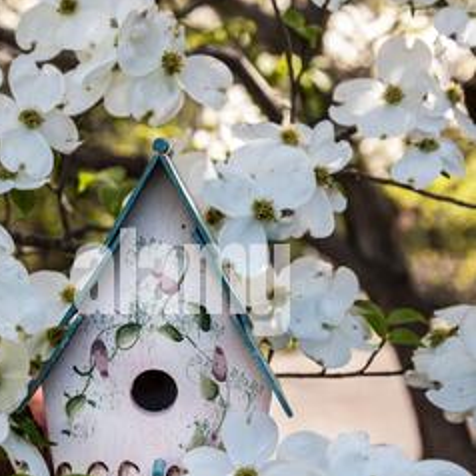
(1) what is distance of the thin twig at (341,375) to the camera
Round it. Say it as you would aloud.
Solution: One hundred fourteen centimetres.
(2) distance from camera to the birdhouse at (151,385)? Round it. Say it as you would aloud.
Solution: One hundred four centimetres.
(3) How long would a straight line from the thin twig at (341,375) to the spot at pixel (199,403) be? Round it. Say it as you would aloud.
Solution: Fifteen centimetres.
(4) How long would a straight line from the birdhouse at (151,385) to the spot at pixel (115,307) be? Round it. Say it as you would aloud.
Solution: Five centimetres.
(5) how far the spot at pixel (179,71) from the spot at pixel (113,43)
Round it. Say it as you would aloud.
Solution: Four centimetres.
